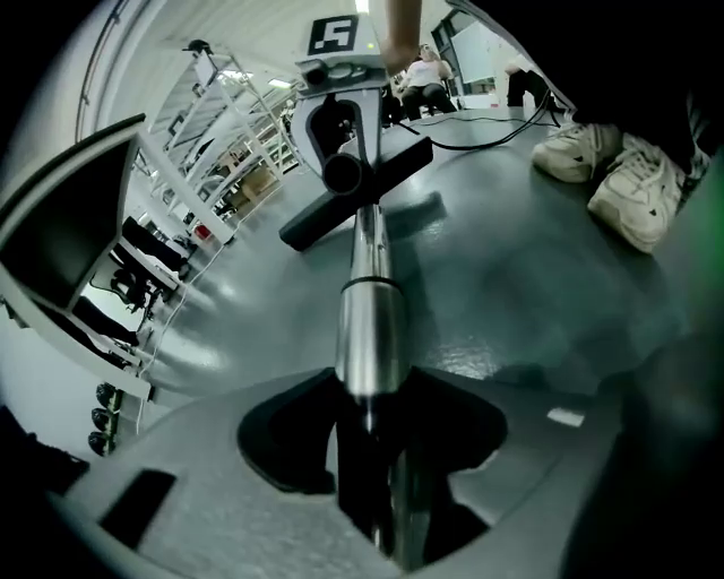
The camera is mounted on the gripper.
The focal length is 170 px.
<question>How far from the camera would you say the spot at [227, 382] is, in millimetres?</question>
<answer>176 mm.</answer>
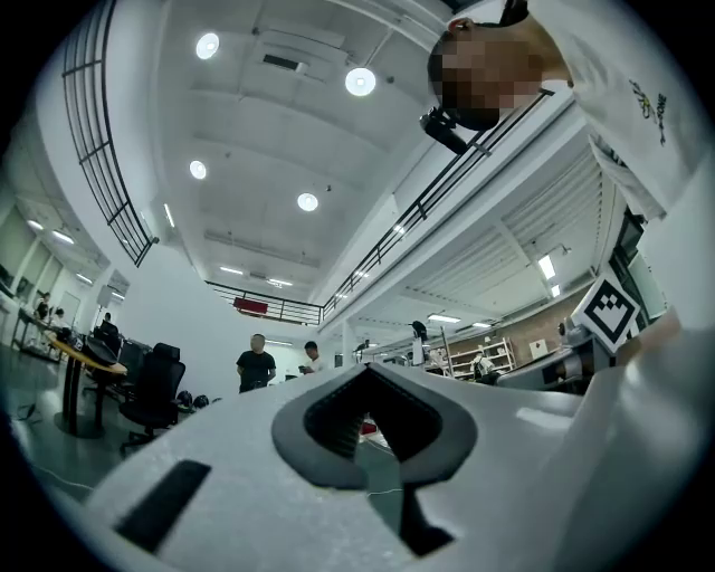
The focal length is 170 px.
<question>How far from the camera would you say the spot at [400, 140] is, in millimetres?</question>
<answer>3367 mm.</answer>
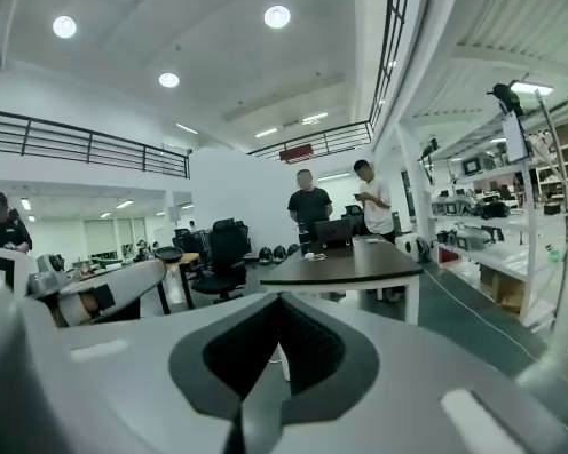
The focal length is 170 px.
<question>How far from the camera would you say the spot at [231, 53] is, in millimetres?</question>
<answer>3257 mm.</answer>
